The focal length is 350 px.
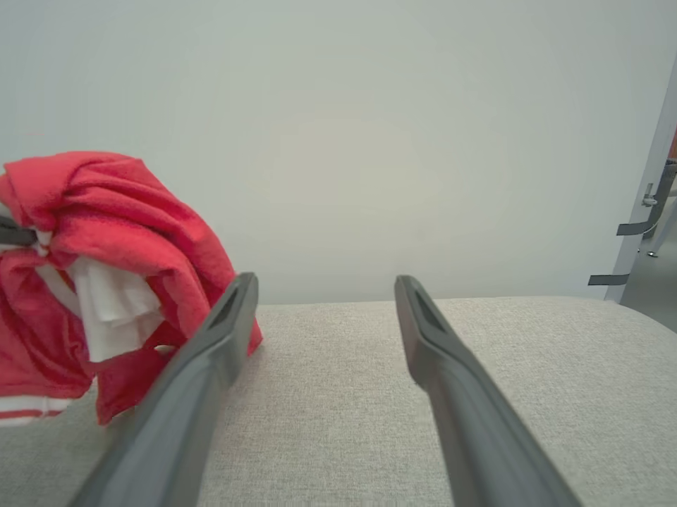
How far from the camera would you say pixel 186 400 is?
6.5 cm

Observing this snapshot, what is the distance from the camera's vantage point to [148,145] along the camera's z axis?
552mm

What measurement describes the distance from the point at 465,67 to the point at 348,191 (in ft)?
0.774

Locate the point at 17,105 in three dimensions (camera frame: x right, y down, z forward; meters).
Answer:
(-0.548, -0.255, 0.535)

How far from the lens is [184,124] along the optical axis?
53.5 centimetres

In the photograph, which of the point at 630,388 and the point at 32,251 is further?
the point at 630,388

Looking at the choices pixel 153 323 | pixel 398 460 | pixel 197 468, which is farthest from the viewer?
pixel 398 460

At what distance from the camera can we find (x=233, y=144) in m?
0.544

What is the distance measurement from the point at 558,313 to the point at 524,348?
10.0 centimetres

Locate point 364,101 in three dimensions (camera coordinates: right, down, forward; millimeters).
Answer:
(38, -222, 507)

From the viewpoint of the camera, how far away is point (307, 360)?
32.7 cm

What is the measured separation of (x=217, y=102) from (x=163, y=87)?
88mm

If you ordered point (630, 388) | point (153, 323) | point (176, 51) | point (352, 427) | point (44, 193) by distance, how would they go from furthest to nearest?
point (176, 51)
point (630, 388)
point (352, 427)
point (153, 323)
point (44, 193)

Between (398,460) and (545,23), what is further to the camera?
(545,23)

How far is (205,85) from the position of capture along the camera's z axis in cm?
50.9

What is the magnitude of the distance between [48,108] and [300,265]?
505 millimetres

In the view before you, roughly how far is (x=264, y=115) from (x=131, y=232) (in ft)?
1.375

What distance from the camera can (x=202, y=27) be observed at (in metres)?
0.476

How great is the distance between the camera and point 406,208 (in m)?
0.572

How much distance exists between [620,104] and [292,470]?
60.6cm

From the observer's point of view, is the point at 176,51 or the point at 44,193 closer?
the point at 44,193

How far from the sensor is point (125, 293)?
6.43 inches

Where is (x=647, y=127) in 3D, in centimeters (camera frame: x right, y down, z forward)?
(43.4, -17.8, 50.0)
